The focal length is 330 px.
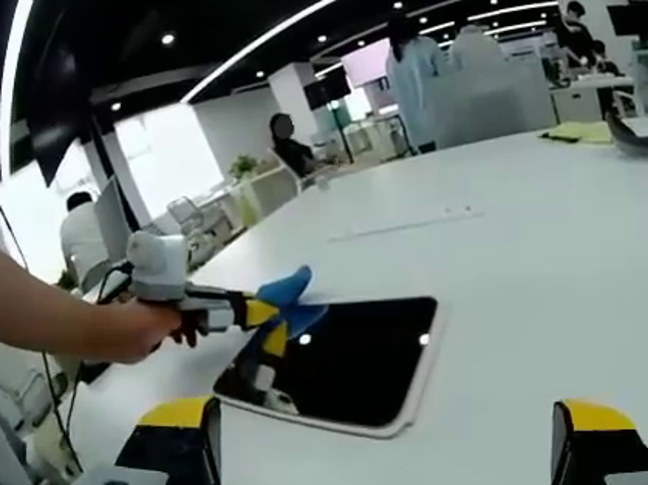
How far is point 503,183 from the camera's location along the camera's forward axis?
53.1 cm

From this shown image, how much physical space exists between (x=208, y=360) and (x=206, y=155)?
5682 millimetres

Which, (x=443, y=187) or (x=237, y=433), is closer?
(x=237, y=433)

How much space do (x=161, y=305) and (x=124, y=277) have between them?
58.0 centimetres

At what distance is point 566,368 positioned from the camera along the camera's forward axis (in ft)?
0.553

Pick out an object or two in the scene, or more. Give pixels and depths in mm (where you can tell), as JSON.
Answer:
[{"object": "cloth", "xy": [289, 294], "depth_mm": 416}, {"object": "mirror", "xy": [344, 359]}]

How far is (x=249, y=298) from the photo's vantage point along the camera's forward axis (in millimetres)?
417

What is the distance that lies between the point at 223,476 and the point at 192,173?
5.605 m

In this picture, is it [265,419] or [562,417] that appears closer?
[562,417]

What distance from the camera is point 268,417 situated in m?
0.262

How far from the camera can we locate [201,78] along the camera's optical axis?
4.745 m

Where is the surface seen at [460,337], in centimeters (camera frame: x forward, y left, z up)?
(25.2, -11.5, -8.2)

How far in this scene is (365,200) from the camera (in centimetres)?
79.2

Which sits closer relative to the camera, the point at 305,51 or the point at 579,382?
the point at 579,382

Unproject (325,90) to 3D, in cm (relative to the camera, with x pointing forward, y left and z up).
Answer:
(387.7, 3.2, 195.9)

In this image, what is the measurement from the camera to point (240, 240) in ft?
3.224

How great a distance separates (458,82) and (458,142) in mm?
229

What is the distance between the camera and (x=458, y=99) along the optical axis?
1015 millimetres
